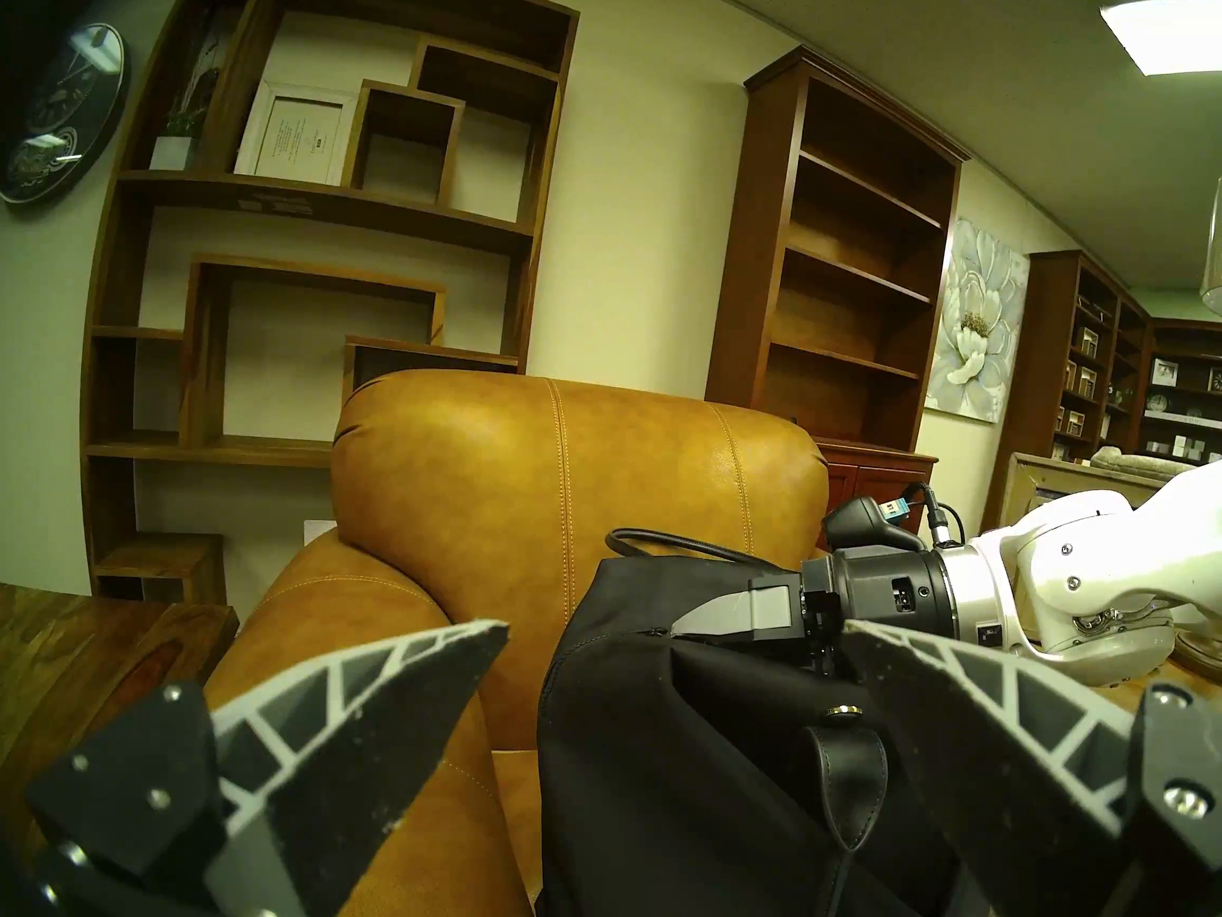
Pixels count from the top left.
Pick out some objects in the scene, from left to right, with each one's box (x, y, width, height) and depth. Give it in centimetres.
1. framed certificate: [234, 80, 123, 106], 120.1 cm
2. wooden bookshelf: [706, 47, 260, 431], 201.3 cm
3. white flower painting: [926, 219, 104, 203], 266.7 cm
4. wooden bookshelf: [983, 250, 169, 277], 298.9 cm

